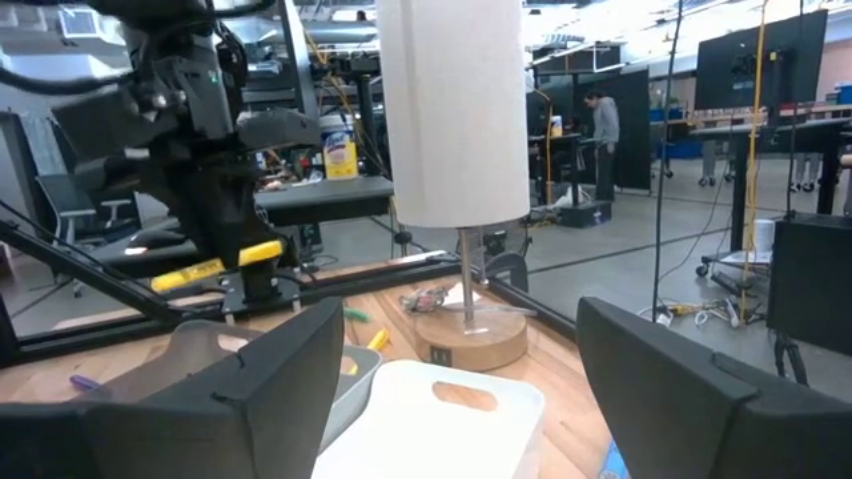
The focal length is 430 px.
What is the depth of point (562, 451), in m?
0.36
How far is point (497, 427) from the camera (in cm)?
32.2
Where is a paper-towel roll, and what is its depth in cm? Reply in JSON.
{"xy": [450, 39], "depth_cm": 38.7}
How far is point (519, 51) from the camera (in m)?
0.42
